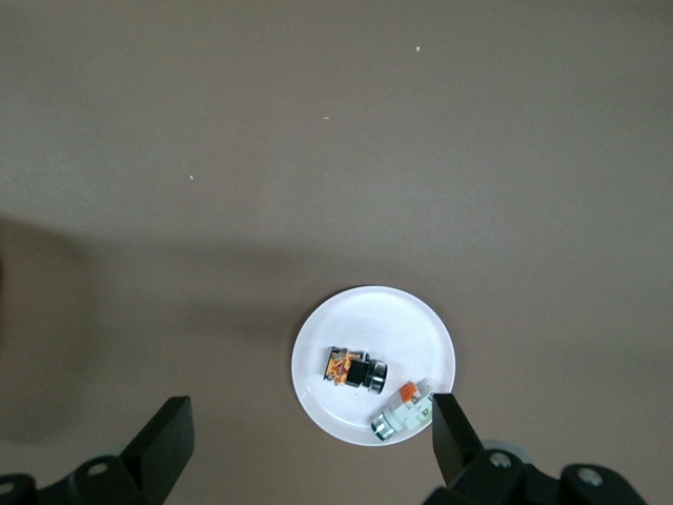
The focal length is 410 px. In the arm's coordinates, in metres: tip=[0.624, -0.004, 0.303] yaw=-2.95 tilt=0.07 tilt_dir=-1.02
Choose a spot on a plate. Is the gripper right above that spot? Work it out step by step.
Plate: pixel (367, 316)
Spot straight below the gripper: (333, 292)
Offset right in the picture ≈ 0.038 m
Offset up in the picture ≈ -0.028 m
Picture right, in the arm's axes = (cos(yaw), sin(yaw)) = (cos(-2.95), sin(-2.95)) = (-0.982, -0.190)
Picture up, in the arm's axes = (-sin(yaw), cos(yaw)) = (0.190, -0.982)
Move = offset right × picture right + offset up × picture up = 0.038 × (-0.982, -0.190) + (-0.028) × (0.190, -0.982) = (-0.043, 0.020) m
Target = tip + move = (0.624, -0.004) + (-0.043, 0.020) = (0.581, 0.016) m
Length of the move = √((-0.043)² + 0.020²) = 0.047 m
Lined up (within 0.02 m)? 0.047 ≥ 0.02, so no
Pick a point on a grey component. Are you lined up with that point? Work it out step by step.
Grey component: pixel (405, 409)
Spot straight below the gripper: (333, 292)
Offset right in the picture ≈ 0.077 m
Offset up in the picture ≈ -0.126 m
Picture right, in the arm's axes = (cos(yaw), sin(yaw)) = (cos(-2.95), sin(-2.95)) = (-0.982, -0.190)
Picture up, in the arm's axes = (-sin(yaw), cos(yaw)) = (0.190, -0.982)
Move = offset right × picture right + offset up × picture up = 0.077 × (-0.982, -0.190) + (-0.126) × (0.190, -0.982) = (-0.100, 0.109) m
Target = tip + move = (0.624, -0.004) + (-0.100, 0.109) = (0.524, 0.105) m
Length of the move = √((-0.100)² + 0.109²) = 0.148 m
Lined up (within 0.02 m)? 0.148 ≥ 0.02, so no
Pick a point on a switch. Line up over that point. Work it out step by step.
Switch: pixel (351, 369)
Spot straight below the gripper: (333, 292)
Offset right in the picture ≈ 0.019 m
Offset up in the picture ≈ -0.081 m
Picture right, in the arm's axes = (cos(yaw), sin(yaw)) = (cos(-2.95), sin(-2.95)) = (-0.982, -0.190)
Picture up, in the arm's axes = (-sin(yaw), cos(yaw)) = (0.190, -0.982)
Move = offset right × picture right + offset up × picture up = 0.019 × (-0.982, -0.190) + (-0.081) × (0.190, -0.982) = (-0.034, 0.076) m
Target = tip + move = (0.624, -0.004) + (-0.034, 0.076) = (0.590, 0.072) m
Length of the move = √((-0.034)² + 0.076²) = 0.083 m
Lined up before moving (within 0.02 m)? 0.083 ≥ 0.02, so no
